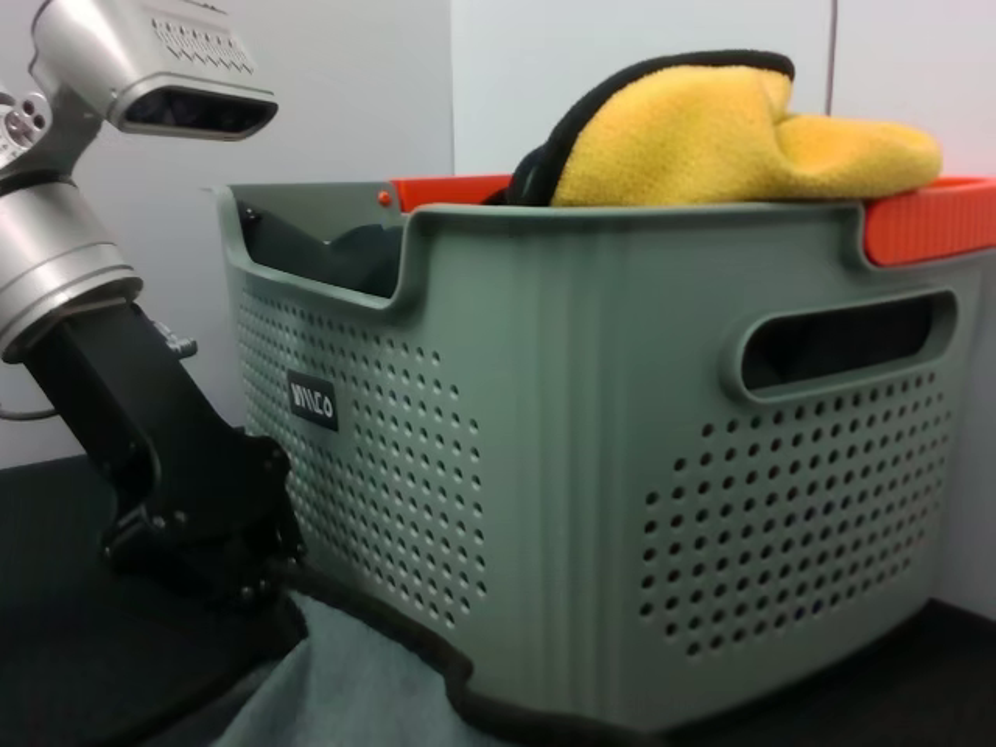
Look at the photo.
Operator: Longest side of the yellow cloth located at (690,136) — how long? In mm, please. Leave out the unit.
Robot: 113
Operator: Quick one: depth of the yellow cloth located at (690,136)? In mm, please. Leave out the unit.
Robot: 296
